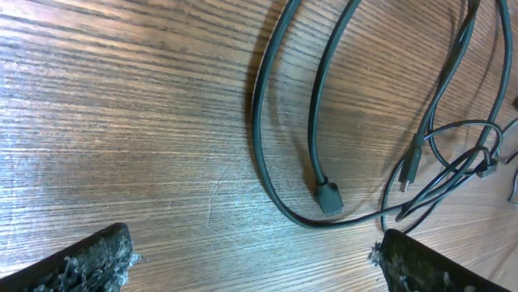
In this image, is the black plug @ [328, 195] less than 0.05 m from the tips of the fingers? Yes or no?
No.

In this image, is the small plug @ [414, 152] less than 0.1 m from the tips of the fingers? Yes or no?
No.

